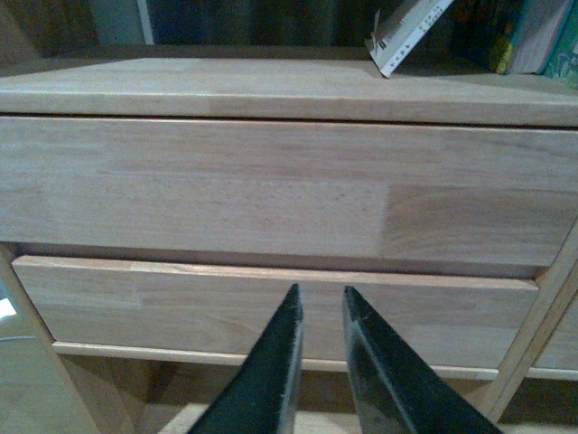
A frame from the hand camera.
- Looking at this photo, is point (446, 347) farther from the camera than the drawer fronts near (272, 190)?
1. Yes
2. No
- 1
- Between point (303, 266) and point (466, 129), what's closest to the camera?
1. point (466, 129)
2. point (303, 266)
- 1
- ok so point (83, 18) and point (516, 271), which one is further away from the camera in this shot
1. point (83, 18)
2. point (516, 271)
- 1
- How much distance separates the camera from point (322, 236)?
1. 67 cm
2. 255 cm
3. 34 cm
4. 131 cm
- 3
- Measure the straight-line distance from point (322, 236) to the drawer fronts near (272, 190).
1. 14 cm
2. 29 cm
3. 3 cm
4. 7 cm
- 4
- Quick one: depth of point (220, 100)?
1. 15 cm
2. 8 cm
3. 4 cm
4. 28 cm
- 4
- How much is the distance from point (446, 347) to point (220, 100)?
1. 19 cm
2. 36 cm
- 2
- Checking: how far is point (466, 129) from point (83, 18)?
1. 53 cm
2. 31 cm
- 1
